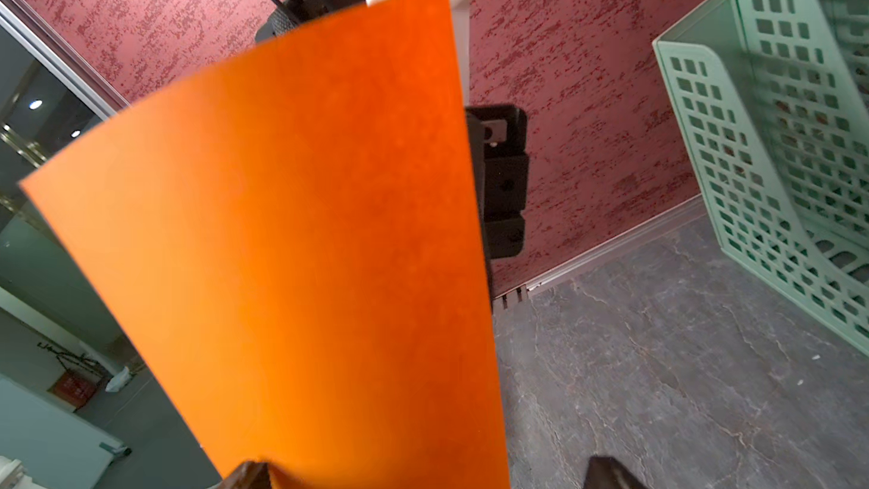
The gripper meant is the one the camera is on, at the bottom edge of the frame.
Left or right of the claw is the paper located at (302, 251)?
Options: right | left
Answer:
left
Which way in the onboard image, up or down, gets the tool pointing at the paper located at (302, 251)?
Options: down | up
Answer:
up
